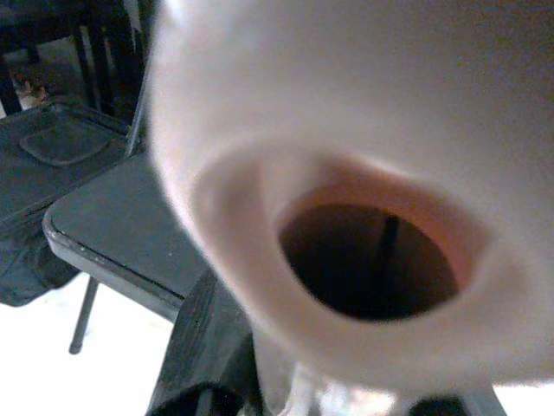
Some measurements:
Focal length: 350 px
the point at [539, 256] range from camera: 8 centimeters
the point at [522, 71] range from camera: 8 centimeters
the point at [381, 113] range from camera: 9 centimeters
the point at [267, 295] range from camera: 7 centimeters
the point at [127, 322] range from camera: 84 centimeters
